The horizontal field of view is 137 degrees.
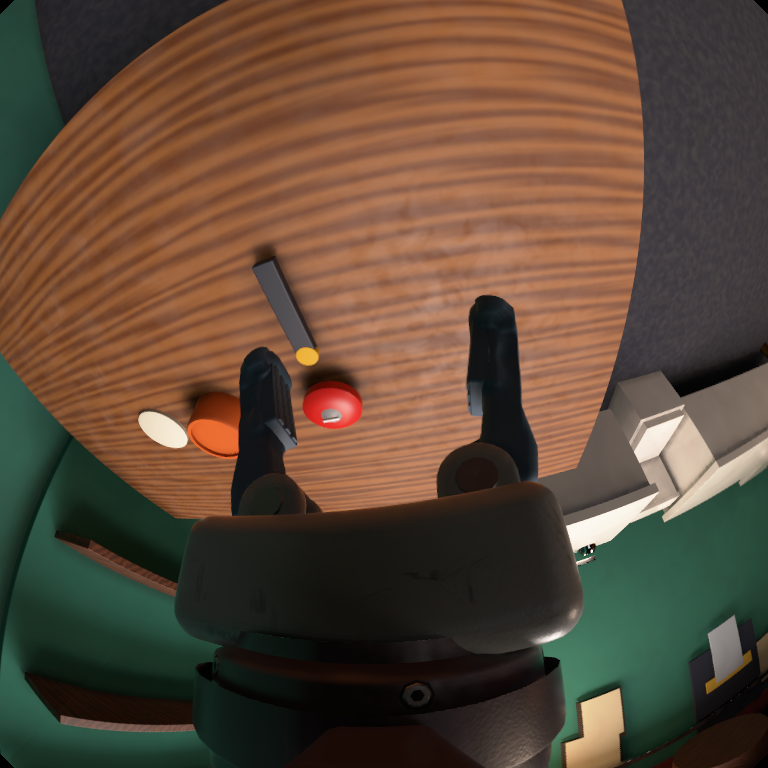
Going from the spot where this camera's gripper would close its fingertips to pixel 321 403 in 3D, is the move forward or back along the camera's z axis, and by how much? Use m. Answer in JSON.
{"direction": "forward", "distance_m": 0.296}

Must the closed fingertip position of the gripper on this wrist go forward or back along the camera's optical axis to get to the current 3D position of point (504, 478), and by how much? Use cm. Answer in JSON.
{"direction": "back", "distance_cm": 6.0}

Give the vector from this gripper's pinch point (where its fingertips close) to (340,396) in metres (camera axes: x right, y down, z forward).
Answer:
(-0.052, 0.032, 0.294)

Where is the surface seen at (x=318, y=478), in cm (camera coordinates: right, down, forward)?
(-13.7, 19.7, 64.1)

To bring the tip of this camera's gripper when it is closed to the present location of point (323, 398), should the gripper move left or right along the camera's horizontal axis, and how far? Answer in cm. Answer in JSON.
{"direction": "left", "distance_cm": 7.5}

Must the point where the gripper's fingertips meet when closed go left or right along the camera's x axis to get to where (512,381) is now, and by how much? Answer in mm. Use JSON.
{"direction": "right", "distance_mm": 39}

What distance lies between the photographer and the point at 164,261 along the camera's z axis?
30.6 centimetres

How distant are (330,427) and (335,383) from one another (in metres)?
0.074

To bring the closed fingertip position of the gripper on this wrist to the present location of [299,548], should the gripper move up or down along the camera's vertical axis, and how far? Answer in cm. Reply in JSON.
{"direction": "down", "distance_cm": 4.3}

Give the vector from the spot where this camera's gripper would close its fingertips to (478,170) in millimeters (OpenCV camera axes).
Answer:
(98, -196, 139)

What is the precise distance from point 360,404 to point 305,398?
0.246ft

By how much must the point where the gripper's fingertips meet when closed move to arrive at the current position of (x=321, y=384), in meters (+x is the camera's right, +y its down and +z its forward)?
(-0.078, 0.017, 0.297)

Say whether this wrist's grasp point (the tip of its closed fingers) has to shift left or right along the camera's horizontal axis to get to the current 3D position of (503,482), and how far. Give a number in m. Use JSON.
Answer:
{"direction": "right", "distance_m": 0.029}

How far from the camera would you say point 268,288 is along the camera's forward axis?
1.056 ft

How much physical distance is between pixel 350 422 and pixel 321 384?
0.234 feet

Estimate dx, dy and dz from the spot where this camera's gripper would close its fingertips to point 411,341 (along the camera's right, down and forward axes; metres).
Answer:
(0.039, -0.038, 0.287)

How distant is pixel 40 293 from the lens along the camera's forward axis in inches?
11.52

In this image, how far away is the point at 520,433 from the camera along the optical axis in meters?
0.070

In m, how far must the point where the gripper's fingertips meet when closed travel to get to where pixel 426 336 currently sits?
0.291

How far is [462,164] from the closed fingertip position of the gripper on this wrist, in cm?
25.4
